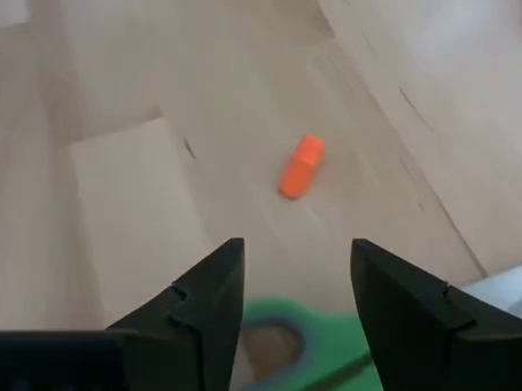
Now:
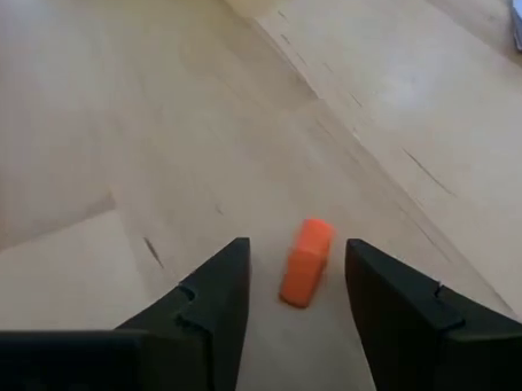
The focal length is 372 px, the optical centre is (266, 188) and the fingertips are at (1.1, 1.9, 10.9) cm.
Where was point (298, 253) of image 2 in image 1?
[295, 161]
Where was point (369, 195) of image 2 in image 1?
[361, 123]
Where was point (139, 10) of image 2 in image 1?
out of view
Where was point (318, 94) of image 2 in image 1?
[334, 31]
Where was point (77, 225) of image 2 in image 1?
[135, 128]
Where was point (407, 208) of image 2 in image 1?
[391, 137]
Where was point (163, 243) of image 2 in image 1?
[196, 144]
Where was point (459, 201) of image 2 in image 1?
[436, 135]
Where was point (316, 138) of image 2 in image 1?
[325, 72]
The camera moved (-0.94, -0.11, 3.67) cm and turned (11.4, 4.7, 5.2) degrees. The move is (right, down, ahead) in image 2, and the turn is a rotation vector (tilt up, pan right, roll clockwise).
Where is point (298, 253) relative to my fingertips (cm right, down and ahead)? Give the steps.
In image 1: (295, 161)
Lens distortion: small
Without the rotation = (295, 161) rotated by (-11.4, -4.7, -5.2) degrees = (265, 234)
Disparity in x = 265 - 298 = -33 px
Pixels from centre = 265 - 266 = -1 px
Depth = (focal length · move right - pixels from centre · move ahead) / disparity = (372 · (-0.94) - (-1) · 3.67) / (-33) = (-349.68 - (-3.67)) / (-33) = -346.01 / (-33) = 10.5 cm
Right of the camera = (x - centre x) · depth / focal length = (298 - 266) · 10.5 / 372 = 0.9 cm
Down from the camera = (y - centre y) · depth / focal length = (253 - 188) · 10.5 / 372 = 1.8 cm
From the fingertips = (right, down, depth) - fingertips = (0.9, 1.8, 10.5) - (1.1, 1.9, 10.9) = (-0.2, -0.1, -0.4) cm
Is that point where the fingertips would close? yes
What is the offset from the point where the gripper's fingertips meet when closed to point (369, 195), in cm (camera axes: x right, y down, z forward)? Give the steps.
In image 1: (361, 123)
Lens distortion: small
Without the rotation = (361, 123) rotated by (-11.4, -4.7, -5.2) degrees = (325, 191)
Disparity in x = 325 - 369 = -44 px
Pixels from centre = 325 - 266 = 59 px
Depth = (focal length · move right - pixels from centre · move ahead) / disparity = (372 · (-0.94) - 59 · 3.67) / (-44) = (-349.68 - 216.53) / (-44) = -566.21 / (-44) = 12.9 cm
Right of the camera = (x - centre x) · depth / focal length = (369 - 266) · 12.9 / 372 = 3.6 cm
Down from the camera = (y - centre y) · depth / focal length = (195 - 188) · 12.9 / 372 = 0.2 cm
From the fingertips = (right, down, depth) - fingertips = (3.6, 0.2, 12.9) - (1.1, 1.9, 10.9) = (2.5, -1.7, 2.0) cm
Is that point where the fingertips would close? no
